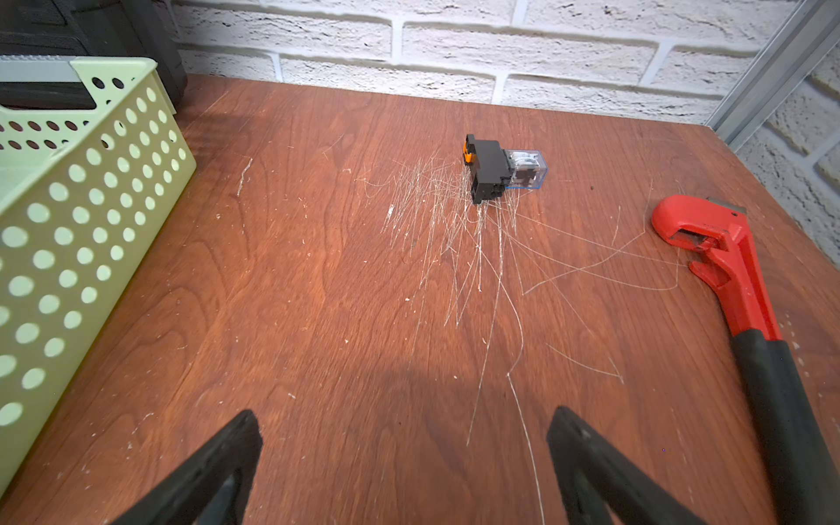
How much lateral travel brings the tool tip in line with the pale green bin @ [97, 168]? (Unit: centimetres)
17.5 centimetres left.
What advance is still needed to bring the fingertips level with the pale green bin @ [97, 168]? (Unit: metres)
0.113 metres.
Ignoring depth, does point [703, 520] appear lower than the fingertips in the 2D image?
Yes.
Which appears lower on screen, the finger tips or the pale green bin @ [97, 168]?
The finger tips.
